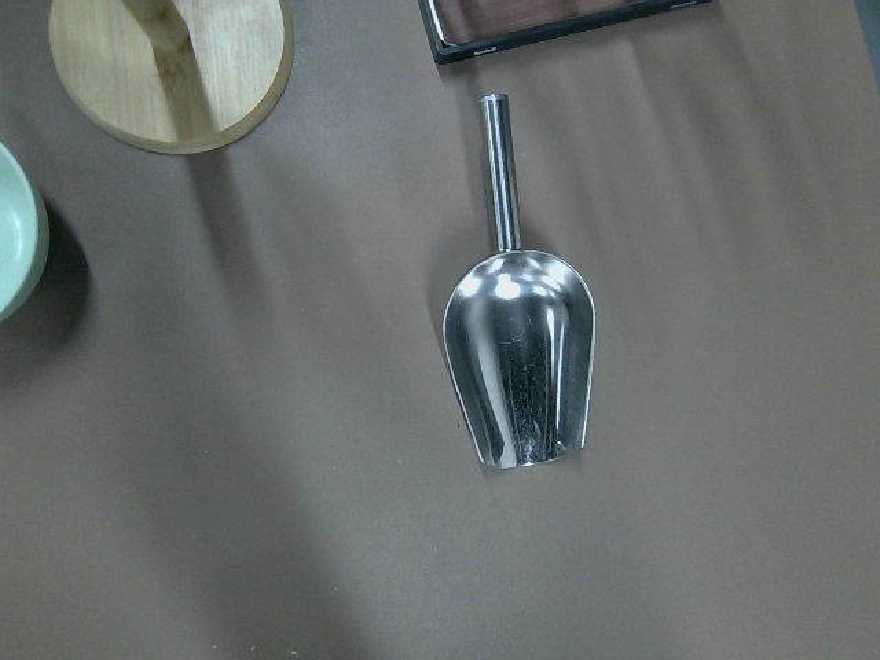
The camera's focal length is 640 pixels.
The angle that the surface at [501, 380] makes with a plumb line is 78 degrees.
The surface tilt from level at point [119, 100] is 2 degrees.
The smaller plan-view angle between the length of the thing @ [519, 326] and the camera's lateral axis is 80 degrees.
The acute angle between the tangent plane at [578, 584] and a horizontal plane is 0 degrees.
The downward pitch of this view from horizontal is 84 degrees.
